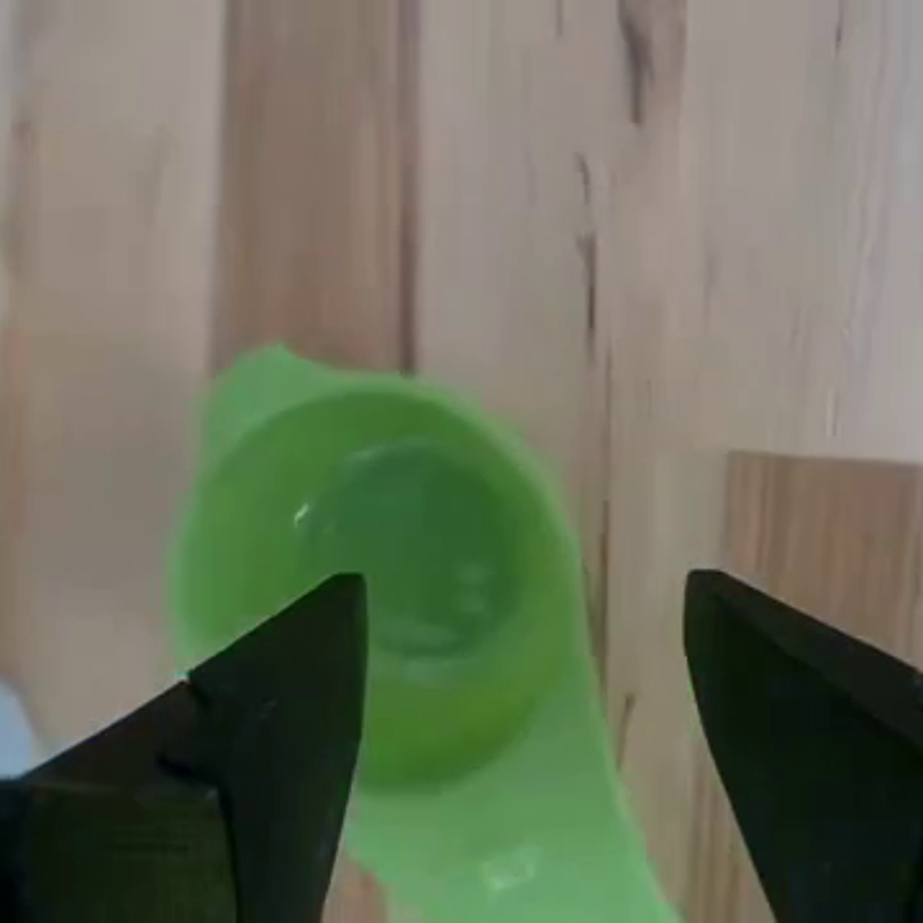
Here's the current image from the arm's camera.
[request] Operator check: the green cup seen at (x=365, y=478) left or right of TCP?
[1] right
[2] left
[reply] [2] left
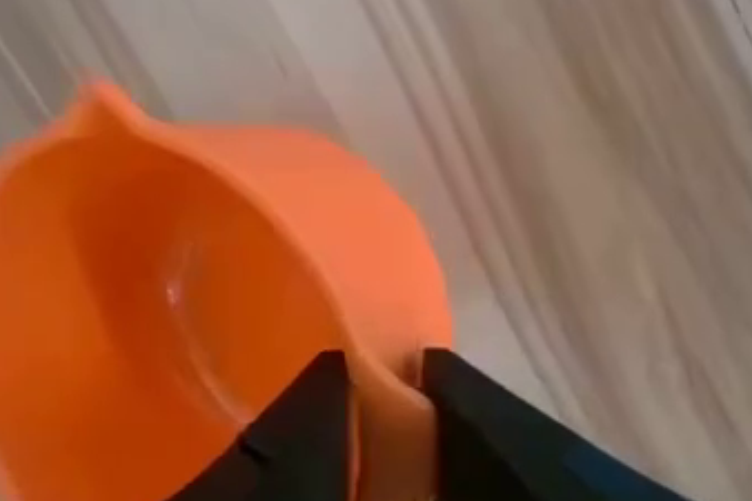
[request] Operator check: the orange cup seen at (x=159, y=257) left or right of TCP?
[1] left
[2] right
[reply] [1] left
